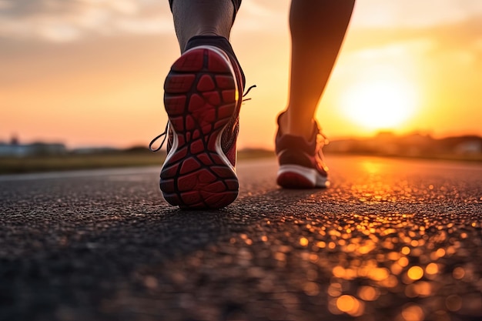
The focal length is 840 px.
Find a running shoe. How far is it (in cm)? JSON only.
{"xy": [202, 128], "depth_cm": 129.1}
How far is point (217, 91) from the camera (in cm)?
128.9
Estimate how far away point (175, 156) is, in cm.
129.0
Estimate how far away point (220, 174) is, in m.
1.298
